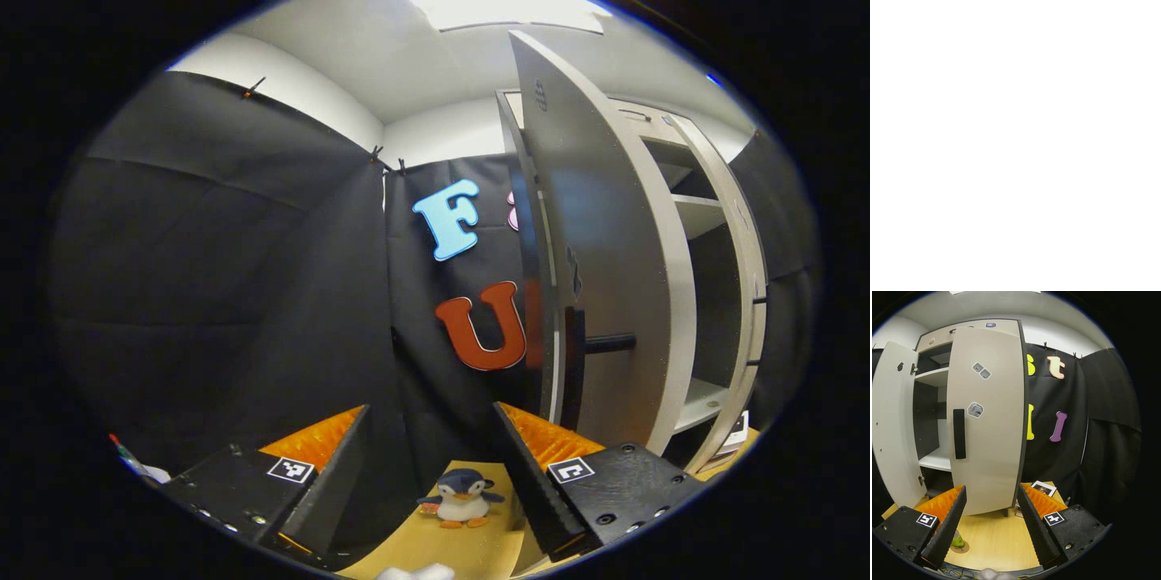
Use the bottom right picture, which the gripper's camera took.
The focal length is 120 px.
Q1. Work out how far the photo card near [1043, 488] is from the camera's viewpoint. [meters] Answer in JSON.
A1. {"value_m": 0.651}

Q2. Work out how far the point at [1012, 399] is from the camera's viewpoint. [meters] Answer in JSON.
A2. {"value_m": 0.383}

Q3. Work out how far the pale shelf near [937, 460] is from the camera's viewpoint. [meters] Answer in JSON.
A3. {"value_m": 0.463}

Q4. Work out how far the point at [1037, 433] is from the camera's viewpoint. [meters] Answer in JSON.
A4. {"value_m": 0.991}

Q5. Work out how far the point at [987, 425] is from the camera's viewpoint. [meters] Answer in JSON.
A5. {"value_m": 0.360}

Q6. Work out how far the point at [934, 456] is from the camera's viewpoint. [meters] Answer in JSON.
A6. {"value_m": 0.497}

